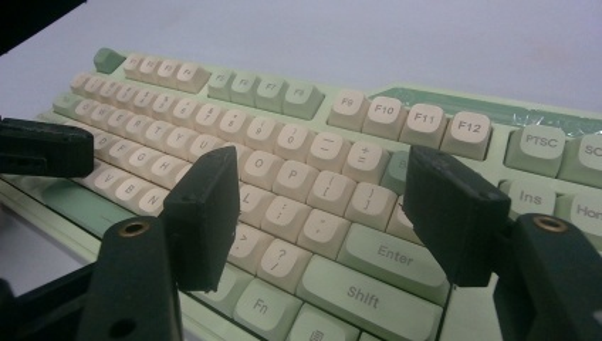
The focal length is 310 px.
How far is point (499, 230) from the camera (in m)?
0.069
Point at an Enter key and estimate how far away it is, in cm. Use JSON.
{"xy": [381, 255], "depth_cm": 11.7}
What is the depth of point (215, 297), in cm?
12.1
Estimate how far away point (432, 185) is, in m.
0.082
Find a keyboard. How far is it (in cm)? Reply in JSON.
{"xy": [332, 274], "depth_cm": 11.6}
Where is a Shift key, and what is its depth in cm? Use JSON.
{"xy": [393, 314], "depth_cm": 10.4}
